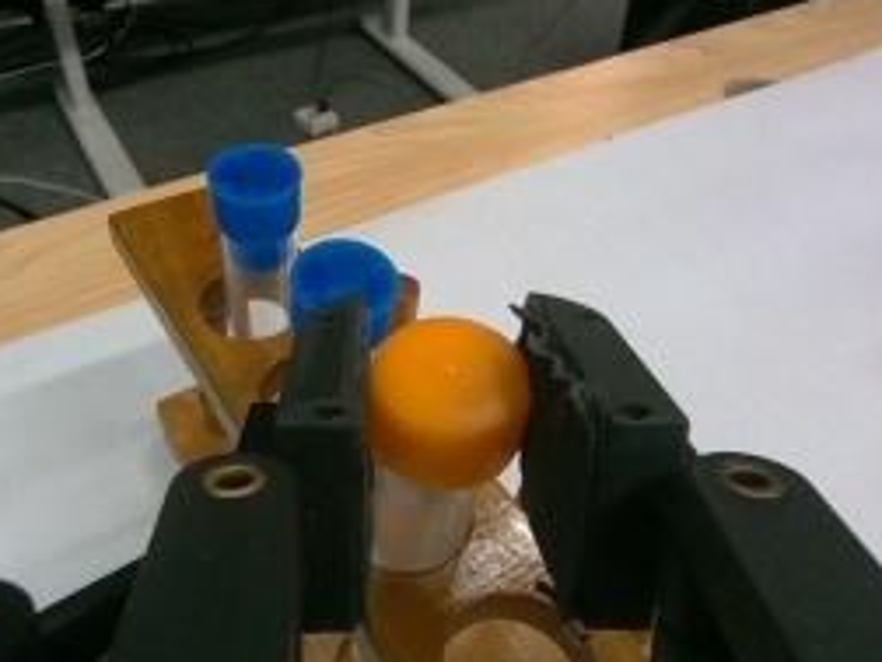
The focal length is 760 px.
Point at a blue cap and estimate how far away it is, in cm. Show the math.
Pixel: (253, 169)
Opposite edges: (253, 145), (253, 246)
Size in the image = 246 - 145 = 101 px
Actual size: about 1.8 cm
Depth = focal length * actual size / size in the image = 760 * 1.8 / 101 = 13.5 cm
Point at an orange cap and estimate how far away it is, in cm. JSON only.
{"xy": [449, 380], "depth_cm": 8.8}
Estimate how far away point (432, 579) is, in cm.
11.9
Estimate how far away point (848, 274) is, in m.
0.31
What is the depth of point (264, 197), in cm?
13.8
